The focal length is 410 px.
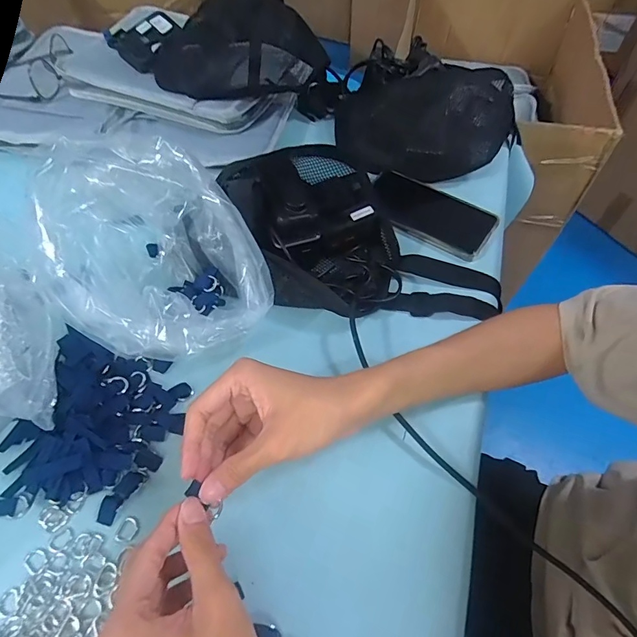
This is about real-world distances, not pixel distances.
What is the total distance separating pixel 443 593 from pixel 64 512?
31.0cm

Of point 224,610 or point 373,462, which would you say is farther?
point 373,462

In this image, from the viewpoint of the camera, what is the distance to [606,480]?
0.50 metres

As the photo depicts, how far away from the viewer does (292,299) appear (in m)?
0.44

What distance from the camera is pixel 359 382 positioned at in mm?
312

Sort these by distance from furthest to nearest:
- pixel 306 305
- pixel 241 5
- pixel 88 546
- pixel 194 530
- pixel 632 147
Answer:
pixel 632 147 → pixel 241 5 → pixel 306 305 → pixel 88 546 → pixel 194 530

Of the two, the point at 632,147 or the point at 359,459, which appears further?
the point at 632,147

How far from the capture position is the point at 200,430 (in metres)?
0.30

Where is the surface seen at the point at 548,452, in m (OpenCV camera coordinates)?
(0.616, 0.358, 1.110)

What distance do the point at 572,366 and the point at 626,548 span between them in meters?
0.21

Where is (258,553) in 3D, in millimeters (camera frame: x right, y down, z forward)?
(-47, 183, 324)

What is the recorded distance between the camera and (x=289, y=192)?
0.45 meters

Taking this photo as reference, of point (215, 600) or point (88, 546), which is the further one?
point (88, 546)

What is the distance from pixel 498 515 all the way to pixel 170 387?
0.42 metres

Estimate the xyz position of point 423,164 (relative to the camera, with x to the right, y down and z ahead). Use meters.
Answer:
(0.134, -0.199, 0.534)

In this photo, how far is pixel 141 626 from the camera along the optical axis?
0.23 meters

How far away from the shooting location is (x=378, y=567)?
32.1cm

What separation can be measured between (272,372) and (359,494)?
0.429 ft

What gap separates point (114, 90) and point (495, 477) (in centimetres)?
74.4

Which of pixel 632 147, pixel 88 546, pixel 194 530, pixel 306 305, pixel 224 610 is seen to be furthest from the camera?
pixel 632 147

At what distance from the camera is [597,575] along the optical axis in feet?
1.33

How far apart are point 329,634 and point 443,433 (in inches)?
7.19

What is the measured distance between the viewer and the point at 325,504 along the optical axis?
1.120ft
